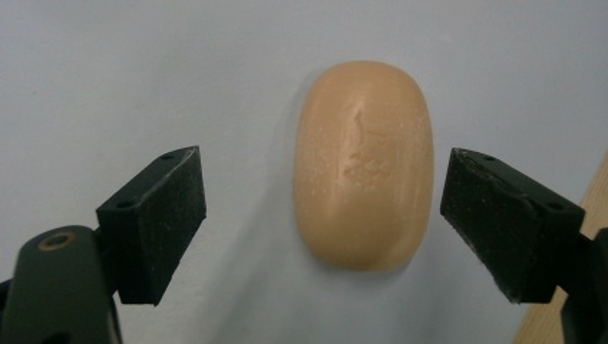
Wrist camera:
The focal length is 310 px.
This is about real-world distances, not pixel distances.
distance from the point at [385, 316] to the point at [501, 169]? Answer: Roughly 82 millimetres in a straight line.
distance from the point at [81, 265] to the point at [545, 204]? Answer: Roughly 97 millimetres in a straight line.
distance from the point at [172, 53] to the point at [66, 264]? Answer: Roughly 134 millimetres in a straight line.
What distance is the point at [66, 264] from the camera at? Answer: Roughly 60 millimetres.
How far away from the viewer does the point at [81, 265] sit? Answer: 60 millimetres.
What distance is the point at [114, 182] from the camera at? Answer: The depth is 150 millimetres.
What's the camera's distance to the point at [172, 53]? Answer: About 164 millimetres.
What is the depth value of the point at [385, 316]? Answer: Close to 134 millimetres.
